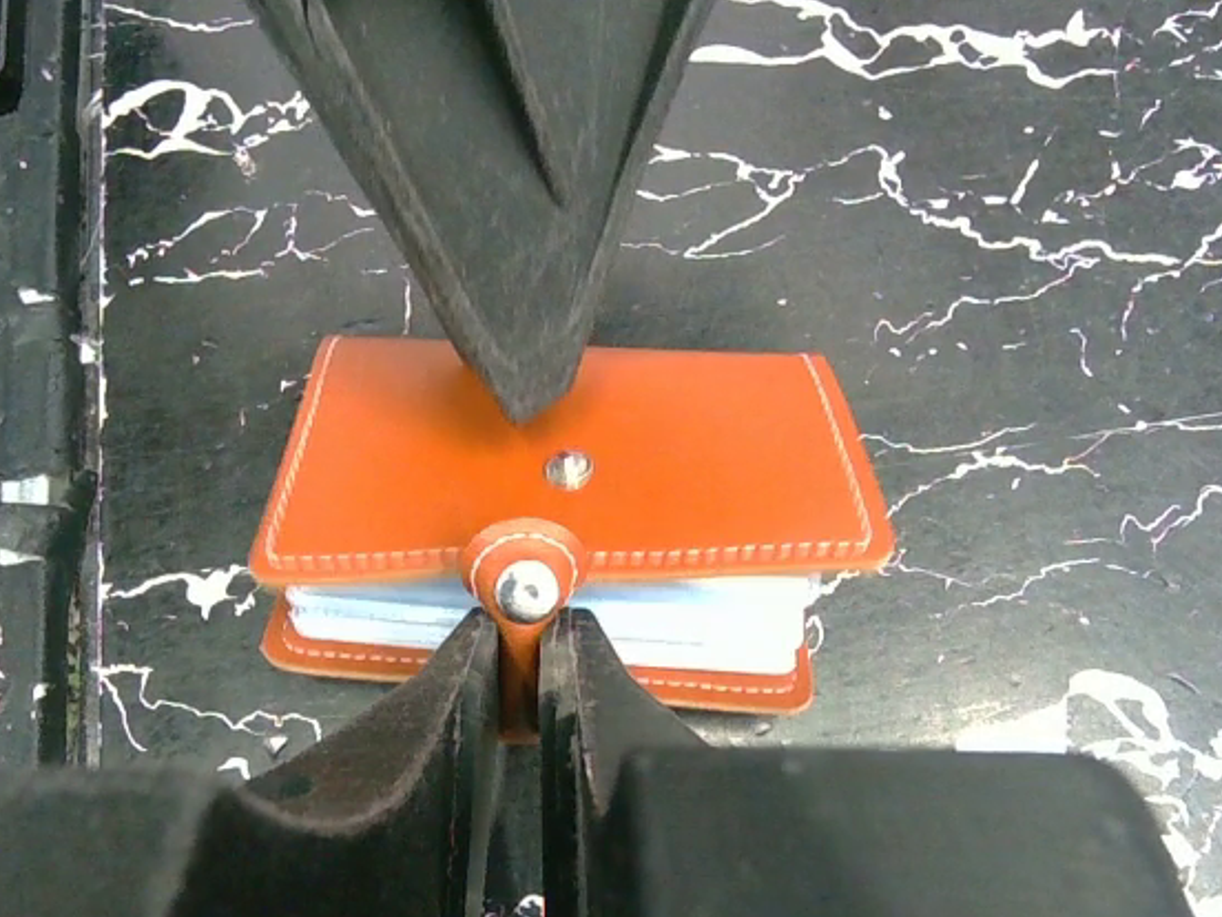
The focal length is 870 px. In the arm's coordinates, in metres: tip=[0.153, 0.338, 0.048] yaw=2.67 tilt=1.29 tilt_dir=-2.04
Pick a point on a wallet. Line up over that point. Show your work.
Wallet: at (705, 477)
Going straight down, the gripper lands at: (523, 622)
Error right in the image: about 0.031 m
Error up in the image: about 0.023 m
Image right, in the arm's axes = (cos(yaw), sin(yaw)) = (cos(2.67), sin(2.67)) = (-0.891, 0.454)
Image up, in the arm's axes = (-sin(yaw), cos(yaw)) = (-0.454, -0.891)
Move = error right * image right + error up * image up = 0.031 * (-0.891, 0.454) + 0.023 * (-0.454, -0.891) = (-0.038, -0.006) m
New position = tip + move = (0.153, 0.338) + (-0.038, -0.006) = (0.115, 0.332) m
Distance to move = sqrt((-0.038)^2 + (-0.006)^2) = 0.038 m
Lined up before moving (within 0.02 m)? 0.038 >= 0.02, so no
